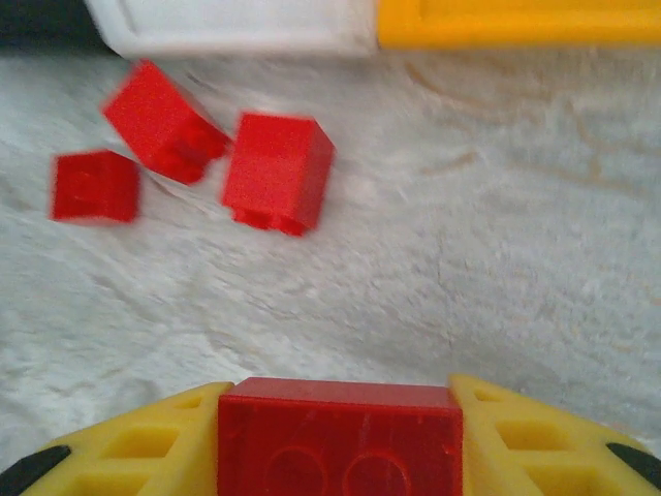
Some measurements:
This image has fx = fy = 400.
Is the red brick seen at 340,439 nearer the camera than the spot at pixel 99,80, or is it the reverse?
red brick seen at 340,439
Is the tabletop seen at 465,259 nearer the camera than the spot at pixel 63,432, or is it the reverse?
tabletop seen at 465,259
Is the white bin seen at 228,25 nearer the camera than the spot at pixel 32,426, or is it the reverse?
white bin seen at 228,25
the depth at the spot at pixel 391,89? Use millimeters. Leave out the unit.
175
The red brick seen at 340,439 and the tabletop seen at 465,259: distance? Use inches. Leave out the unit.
4.1
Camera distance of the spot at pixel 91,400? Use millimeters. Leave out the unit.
197
